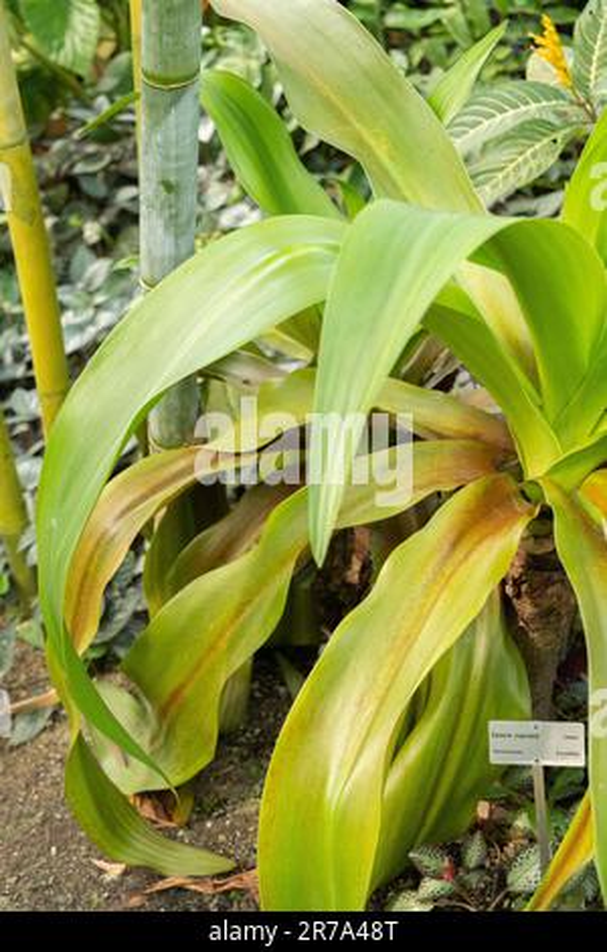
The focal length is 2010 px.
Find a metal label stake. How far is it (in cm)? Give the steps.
Pixel: (539, 756)
Edges: (533, 722), (545, 871)
Size in the image = √((545 − 533)² + (871 − 722)²) = 149 px
Actual size ≈ 16.1 cm
Depth = focal length × actual size ÷ size in the image = 2010 × 16.1 ÷ 149 = 217.2 cm
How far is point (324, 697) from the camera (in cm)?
218.7
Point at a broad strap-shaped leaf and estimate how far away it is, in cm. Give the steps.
Pixel: (156, 363)
Edges: (51, 651), (282, 217)
Size in the image = √((282 − 51)² + (651 − 217)²) = 492 px
Actual size ≈ 50.0 cm
Depth = focal length × actual size ÷ size in the image = 2010 × 50.0 ÷ 492 = 204.3 cm
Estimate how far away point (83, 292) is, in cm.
316.0
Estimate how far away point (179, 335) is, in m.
2.04
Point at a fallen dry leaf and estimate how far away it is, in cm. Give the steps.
Pixel: (201, 886)
Edges: (130, 898), (257, 880)
Size in the image = √((257 − 130)² + (898 − 880)²) = 128 px
Actual size ≈ 15.6 cm
Depth = focal length × actual size ÷ size in the image = 2010 × 15.6 ÷ 128 = 245.0 cm
